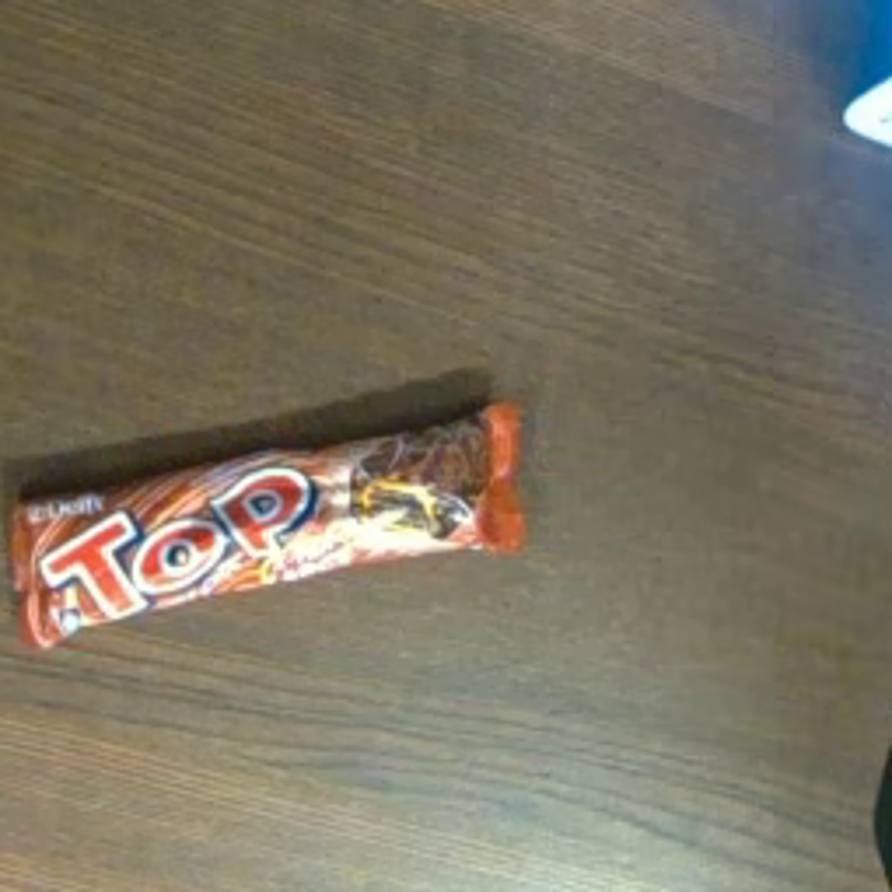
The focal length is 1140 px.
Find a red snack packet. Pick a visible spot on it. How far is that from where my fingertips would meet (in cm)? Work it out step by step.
Where the fingertips would meet: at (318, 784), depth: about 9.5 cm
Red snack packet: at (229, 529), depth: about 38.1 cm
Ahead = object depth - fingertip depth = 38.1 - 9.5 = 28.6 cm
Right of the fingertips: about -3.3 cm
Down from the fingertips: about 1.6 cm
Total distance = sqrt(ahead^2 + right^2 + down^2) = sqrt(28.6^2 + (-3.3)^2 + 1.6^2) = 28.8 cm
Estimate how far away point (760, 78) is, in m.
0.428
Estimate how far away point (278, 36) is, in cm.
40.0
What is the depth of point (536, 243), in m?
0.414
